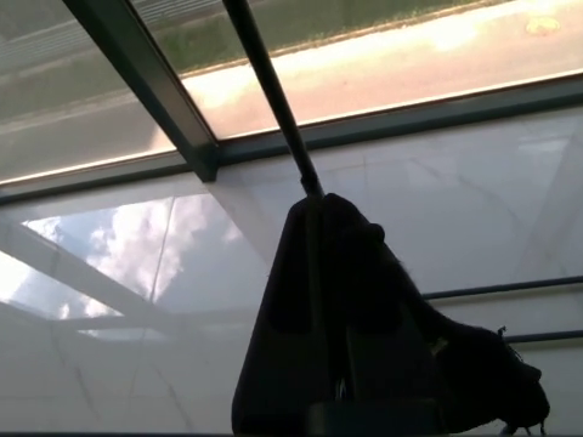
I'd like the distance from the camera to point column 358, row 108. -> 1.515 meters.
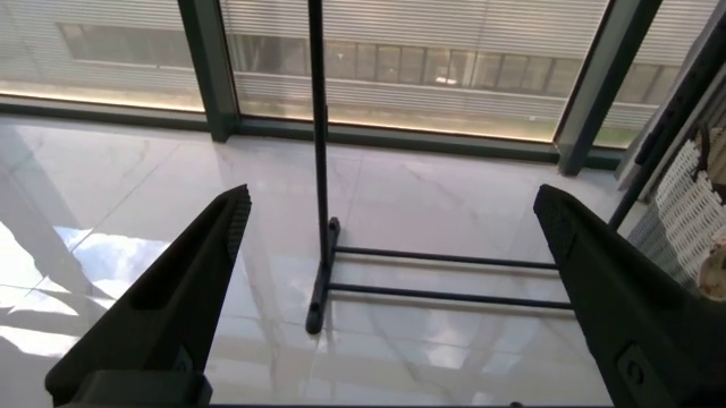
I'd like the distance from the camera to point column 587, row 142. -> 1.427 meters.
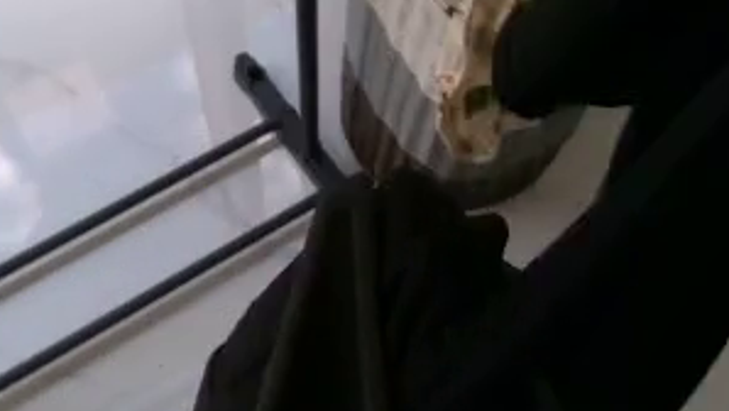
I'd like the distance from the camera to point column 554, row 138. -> 1.015 meters.
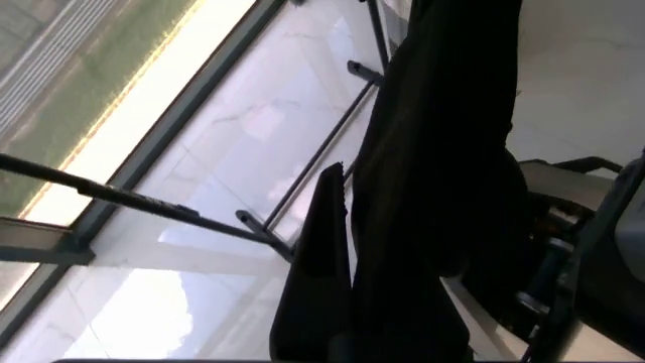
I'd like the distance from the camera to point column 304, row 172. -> 1.238 meters.
